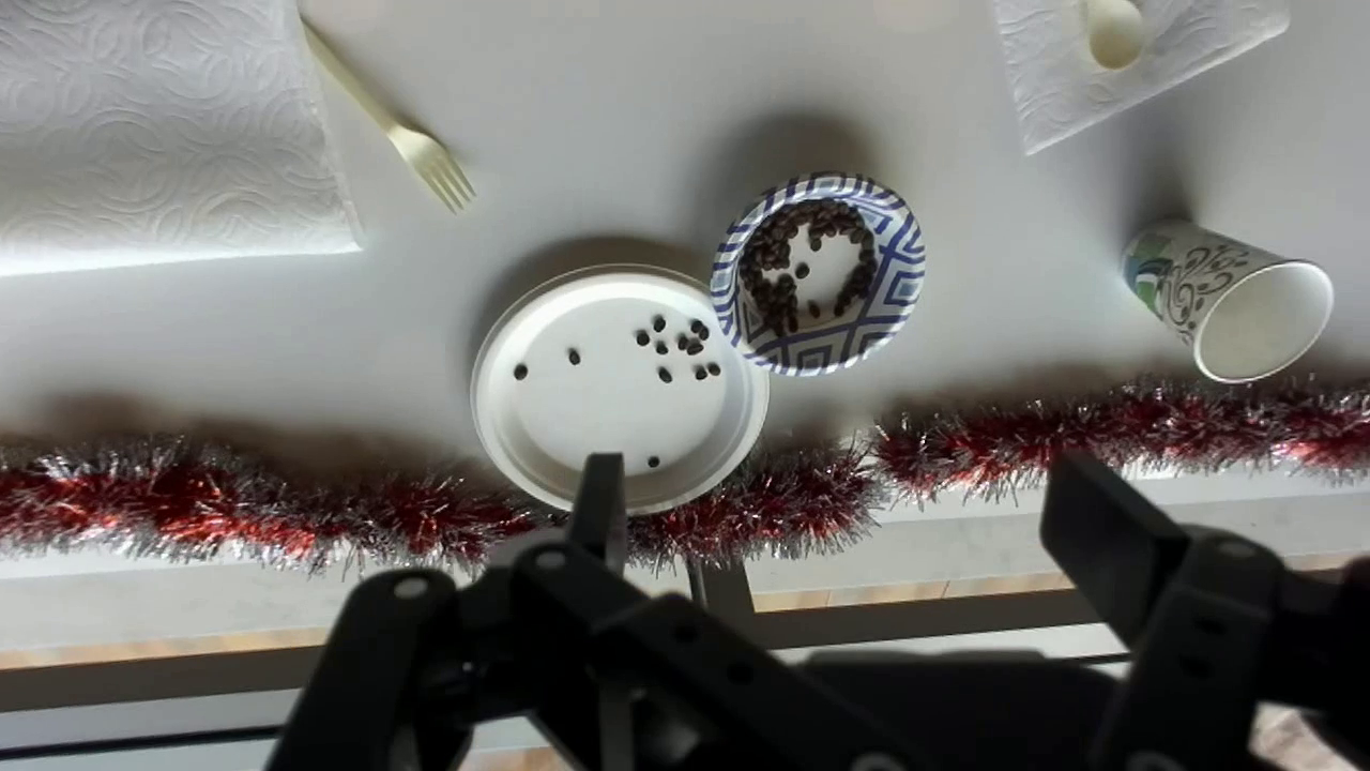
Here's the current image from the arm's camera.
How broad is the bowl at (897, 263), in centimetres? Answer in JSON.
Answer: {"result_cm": 14.8}
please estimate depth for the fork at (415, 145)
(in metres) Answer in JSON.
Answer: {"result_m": 0.491}
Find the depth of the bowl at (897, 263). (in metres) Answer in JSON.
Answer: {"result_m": 0.555}
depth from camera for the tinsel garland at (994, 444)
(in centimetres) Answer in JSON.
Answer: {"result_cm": 64.9}
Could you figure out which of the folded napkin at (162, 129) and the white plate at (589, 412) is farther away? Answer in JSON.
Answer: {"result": "white plate"}
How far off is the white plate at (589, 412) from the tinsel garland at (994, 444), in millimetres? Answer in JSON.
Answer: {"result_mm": 334}
